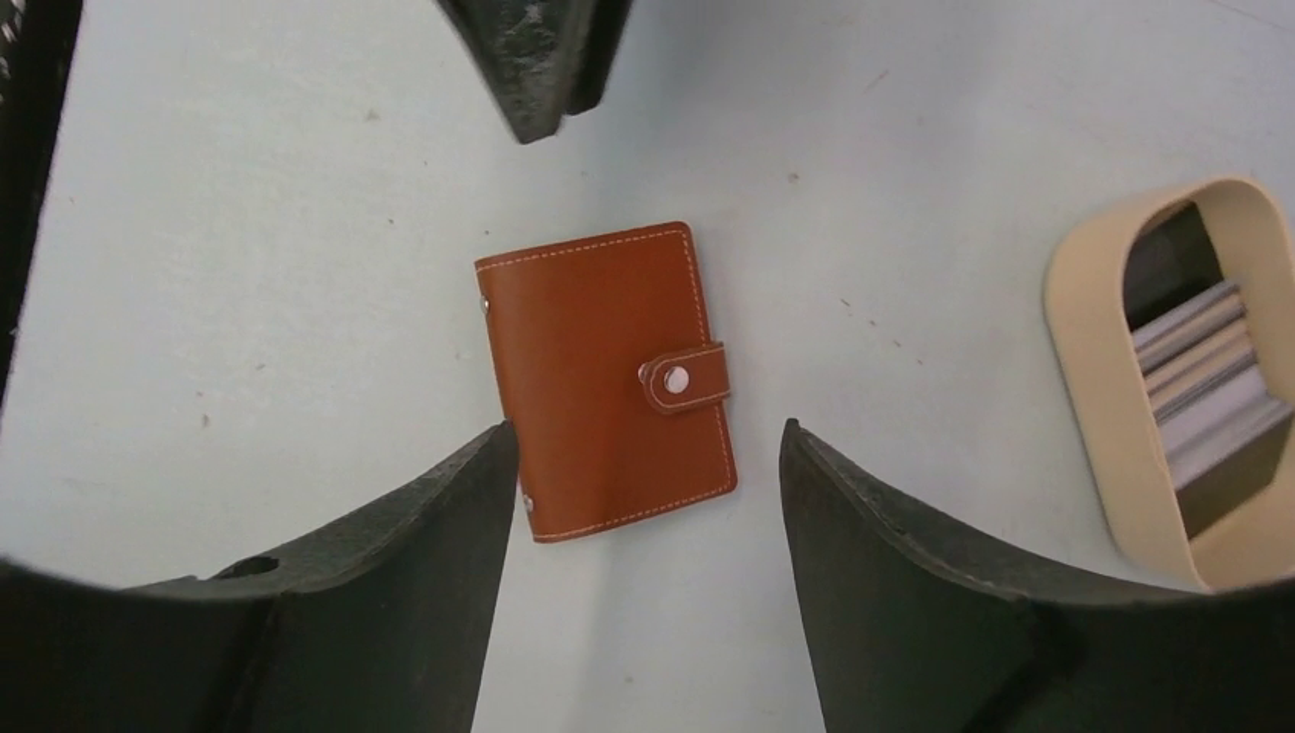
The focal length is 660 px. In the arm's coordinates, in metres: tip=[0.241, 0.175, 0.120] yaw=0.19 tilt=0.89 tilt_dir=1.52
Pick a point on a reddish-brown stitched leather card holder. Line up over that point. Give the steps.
Reddish-brown stitched leather card holder: at (608, 358)
Spot straight below the gripper: (578, 405)
Offset right in the picture: about 0.010 m
Offset up in the picture: about 0.017 m
Picture right, in the arm's axes = (cos(yaw), sin(yaw)) = (cos(0.19), sin(0.19)) = (0.982, 0.189)
Picture up, in the arm's axes = (-sin(yaw), cos(yaw)) = (-0.189, 0.982)
Move = offset right * picture right + offset up * picture up = 0.010 * (0.982, 0.189) + 0.017 * (-0.189, 0.982) = (0.007, 0.019) m
Goal = tip + move = (0.241, 0.175) + (0.007, 0.019) = (0.248, 0.194) m
Distance to move = sqrt(0.007^2 + 0.019^2) = 0.02025 m
Already lined up (within 0.02 m)? 0.02025 >= 0.02, so no
